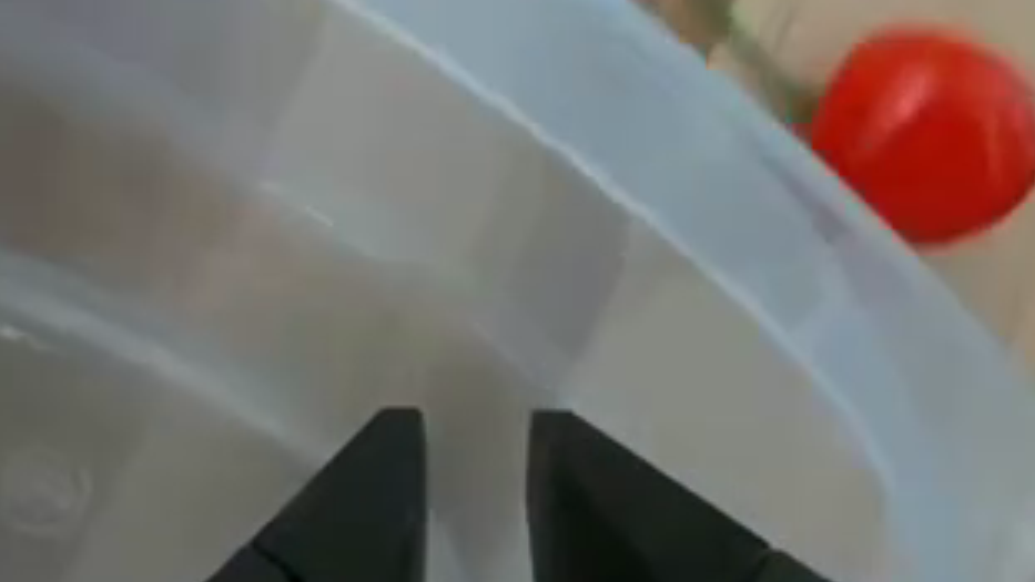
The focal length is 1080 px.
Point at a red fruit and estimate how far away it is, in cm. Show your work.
Location: (930, 121)
Edges: (864, 198), (1003, 59)
Apparent size = √((1003 − 864)² + (198 − 59)²) = 197 px
Actual size ≈ 2.5 cm
Depth = focal length × actual size ÷ apparent size = 1080 × 2.5 ÷ 197 = 13.7 cm
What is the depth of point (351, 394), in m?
0.123
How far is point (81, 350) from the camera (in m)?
0.116
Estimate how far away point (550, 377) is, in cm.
13.1
